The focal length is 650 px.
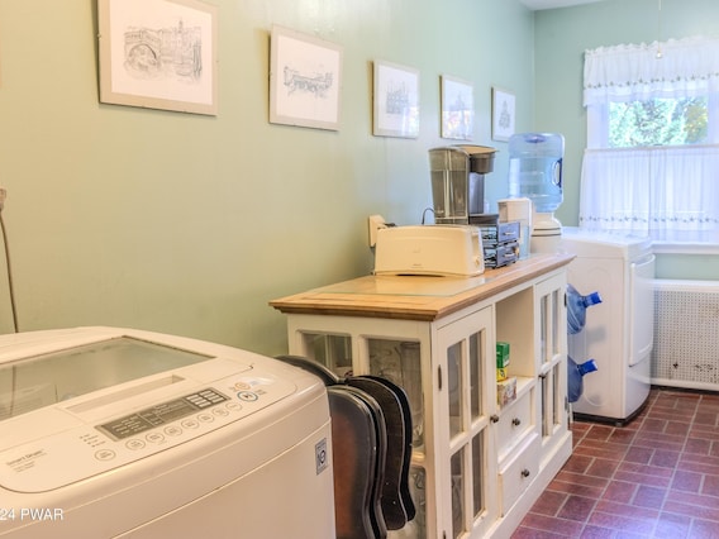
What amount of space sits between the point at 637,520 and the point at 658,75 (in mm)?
2688

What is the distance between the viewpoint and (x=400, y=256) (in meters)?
2.32

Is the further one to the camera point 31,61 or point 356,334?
point 356,334

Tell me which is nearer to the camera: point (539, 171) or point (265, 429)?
point (265, 429)

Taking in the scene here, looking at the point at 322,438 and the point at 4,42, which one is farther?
the point at 4,42

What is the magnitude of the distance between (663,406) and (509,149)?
1775mm

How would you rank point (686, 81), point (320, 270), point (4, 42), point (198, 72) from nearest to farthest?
point (4, 42)
point (198, 72)
point (320, 270)
point (686, 81)

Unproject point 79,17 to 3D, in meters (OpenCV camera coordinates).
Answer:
(-0.64, -0.57, 1.50)

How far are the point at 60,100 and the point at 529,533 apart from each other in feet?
7.04

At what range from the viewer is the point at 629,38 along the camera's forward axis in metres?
4.06

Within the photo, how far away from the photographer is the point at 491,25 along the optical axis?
368cm

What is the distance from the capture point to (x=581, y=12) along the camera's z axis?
4194mm

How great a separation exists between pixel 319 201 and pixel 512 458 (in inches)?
47.1

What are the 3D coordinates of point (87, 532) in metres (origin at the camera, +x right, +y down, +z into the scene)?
(-0.27, 0.27, 0.67)

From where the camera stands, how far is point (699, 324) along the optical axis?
3904mm

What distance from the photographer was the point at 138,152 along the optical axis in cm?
164

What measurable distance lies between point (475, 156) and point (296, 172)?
2.65 ft

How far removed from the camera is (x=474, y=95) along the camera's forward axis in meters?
3.45

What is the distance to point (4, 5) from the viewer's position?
1350 millimetres

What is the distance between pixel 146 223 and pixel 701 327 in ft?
11.4

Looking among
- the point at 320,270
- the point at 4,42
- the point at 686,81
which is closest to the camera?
the point at 4,42

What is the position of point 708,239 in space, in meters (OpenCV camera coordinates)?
(2.13, -0.18, 3.94)

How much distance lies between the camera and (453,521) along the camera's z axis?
2.07 metres
